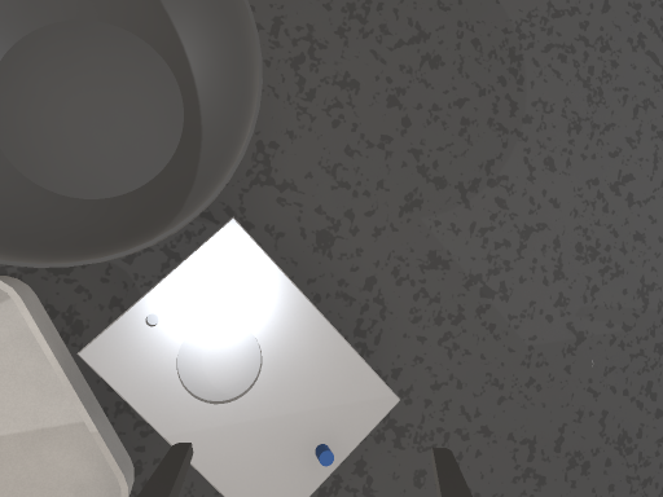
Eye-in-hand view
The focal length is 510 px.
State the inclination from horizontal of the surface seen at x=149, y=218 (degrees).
55°
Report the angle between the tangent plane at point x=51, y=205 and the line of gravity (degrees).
47°
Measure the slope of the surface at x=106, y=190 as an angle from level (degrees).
1°
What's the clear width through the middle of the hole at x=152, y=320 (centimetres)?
0.5 cm
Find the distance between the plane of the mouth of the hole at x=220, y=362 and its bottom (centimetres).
0.4 cm
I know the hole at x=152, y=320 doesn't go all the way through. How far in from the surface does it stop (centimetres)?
0.5 cm
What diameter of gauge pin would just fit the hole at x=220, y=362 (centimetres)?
3.1 cm
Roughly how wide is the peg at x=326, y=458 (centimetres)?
0.6 cm
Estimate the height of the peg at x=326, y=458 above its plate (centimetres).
0.7 cm
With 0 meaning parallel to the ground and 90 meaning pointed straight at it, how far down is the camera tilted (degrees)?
76°
